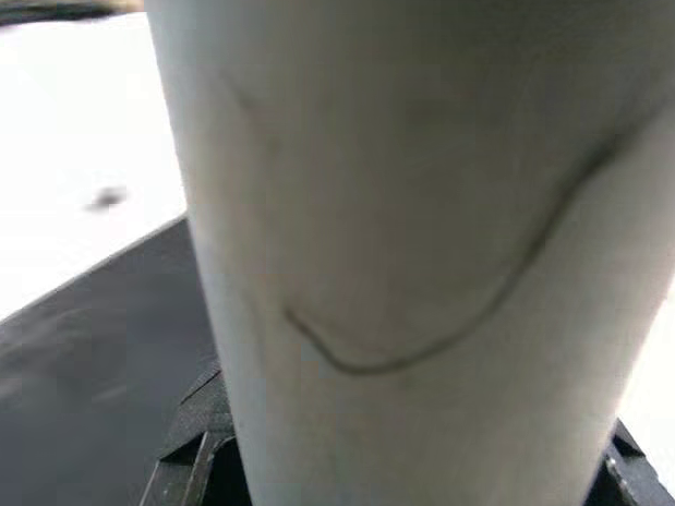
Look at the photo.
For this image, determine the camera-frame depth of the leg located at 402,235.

4.4 cm

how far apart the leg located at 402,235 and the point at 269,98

1.9 cm

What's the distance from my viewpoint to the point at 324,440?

5.7 cm

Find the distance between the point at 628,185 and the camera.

4.5 cm

